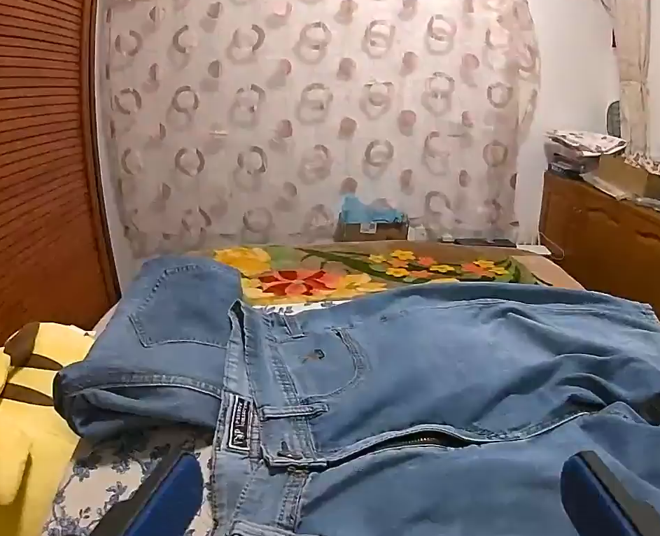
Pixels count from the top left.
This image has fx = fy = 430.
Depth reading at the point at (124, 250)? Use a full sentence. The distance between the lens and the point at (124, 250) is 2.20 meters.
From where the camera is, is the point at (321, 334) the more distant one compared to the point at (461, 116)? No.
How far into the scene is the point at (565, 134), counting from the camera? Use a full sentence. The distance between the lens and the point at (565, 134) is 2.00 meters.
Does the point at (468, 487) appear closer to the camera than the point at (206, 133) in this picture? Yes.
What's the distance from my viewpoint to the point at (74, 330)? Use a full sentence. The scene depth at the point at (74, 330) is 0.62 meters.
